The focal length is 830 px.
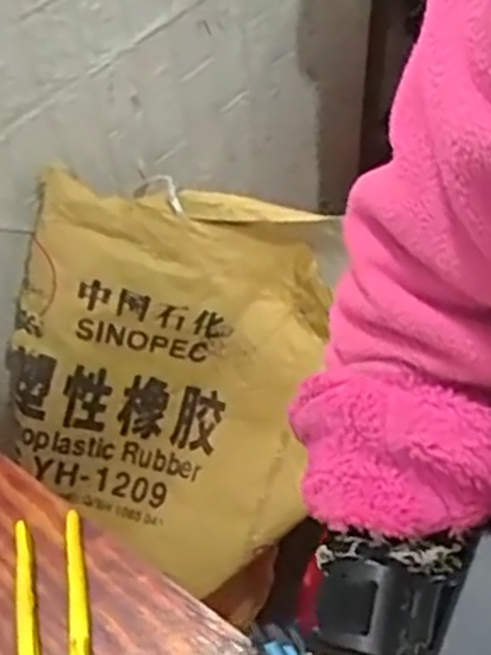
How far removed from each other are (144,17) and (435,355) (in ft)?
3.615

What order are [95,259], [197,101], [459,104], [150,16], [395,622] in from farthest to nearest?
[197,101] → [150,16] → [95,259] → [395,622] → [459,104]

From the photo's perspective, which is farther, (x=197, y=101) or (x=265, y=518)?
(x=197, y=101)

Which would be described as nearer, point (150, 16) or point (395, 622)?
point (395, 622)

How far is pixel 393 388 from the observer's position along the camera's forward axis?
0.328 m

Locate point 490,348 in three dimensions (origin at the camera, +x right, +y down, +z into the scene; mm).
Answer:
(94, 8, 312)

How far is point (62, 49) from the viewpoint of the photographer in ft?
3.815

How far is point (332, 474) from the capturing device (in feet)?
1.109

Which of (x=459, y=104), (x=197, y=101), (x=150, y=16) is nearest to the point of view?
(x=459, y=104)

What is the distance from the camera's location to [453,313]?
1.046 ft

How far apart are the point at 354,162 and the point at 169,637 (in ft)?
5.277

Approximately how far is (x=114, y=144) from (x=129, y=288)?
11.39 inches

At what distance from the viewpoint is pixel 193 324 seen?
1167mm

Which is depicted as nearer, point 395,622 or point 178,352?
point 395,622

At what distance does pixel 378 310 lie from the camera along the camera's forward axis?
0.328 m

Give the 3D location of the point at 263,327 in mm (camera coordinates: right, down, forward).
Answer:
(27, 1, 1191)

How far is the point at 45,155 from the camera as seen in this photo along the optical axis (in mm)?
1227

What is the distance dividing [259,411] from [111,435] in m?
0.218

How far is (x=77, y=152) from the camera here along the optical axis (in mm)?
1270

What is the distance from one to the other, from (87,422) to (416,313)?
3.059 ft

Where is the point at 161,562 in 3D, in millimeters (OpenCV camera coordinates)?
(-121, 338, 1179)

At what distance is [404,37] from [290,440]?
48.58 inches

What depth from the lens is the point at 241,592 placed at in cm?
134.0
